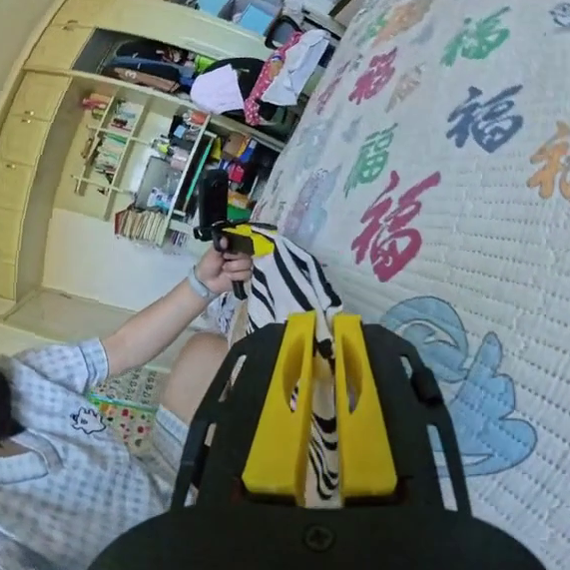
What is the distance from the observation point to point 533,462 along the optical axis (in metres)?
0.091

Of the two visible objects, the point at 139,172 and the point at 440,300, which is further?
the point at 139,172

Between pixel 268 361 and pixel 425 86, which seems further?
pixel 425 86

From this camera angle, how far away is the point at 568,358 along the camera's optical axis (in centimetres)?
9.7

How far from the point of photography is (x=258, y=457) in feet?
0.201

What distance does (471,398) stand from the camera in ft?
0.476

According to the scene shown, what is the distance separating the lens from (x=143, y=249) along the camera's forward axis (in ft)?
8.802

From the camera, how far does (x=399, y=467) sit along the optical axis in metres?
0.054

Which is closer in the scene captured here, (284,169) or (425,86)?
(425,86)

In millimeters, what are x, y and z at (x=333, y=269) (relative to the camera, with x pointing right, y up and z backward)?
(64, 22, -367)

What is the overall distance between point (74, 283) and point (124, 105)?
184.7 centimetres

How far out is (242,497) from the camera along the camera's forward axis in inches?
2.14

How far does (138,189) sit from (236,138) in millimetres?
997

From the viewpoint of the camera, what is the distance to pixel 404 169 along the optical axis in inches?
11.42

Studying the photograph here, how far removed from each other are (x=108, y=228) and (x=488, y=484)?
3.187m

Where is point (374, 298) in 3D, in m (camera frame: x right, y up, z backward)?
(0.090, -0.013, -0.273)

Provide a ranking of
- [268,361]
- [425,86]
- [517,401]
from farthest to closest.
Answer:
[425,86], [517,401], [268,361]

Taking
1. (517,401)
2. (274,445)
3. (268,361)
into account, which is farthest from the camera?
(517,401)

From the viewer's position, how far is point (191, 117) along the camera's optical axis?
6.786 feet

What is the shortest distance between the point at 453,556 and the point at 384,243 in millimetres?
285

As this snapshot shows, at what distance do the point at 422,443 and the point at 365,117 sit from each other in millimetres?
512

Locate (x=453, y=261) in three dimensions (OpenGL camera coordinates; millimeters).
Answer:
(132, 22, -196)

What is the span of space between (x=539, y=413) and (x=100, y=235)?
10.642ft
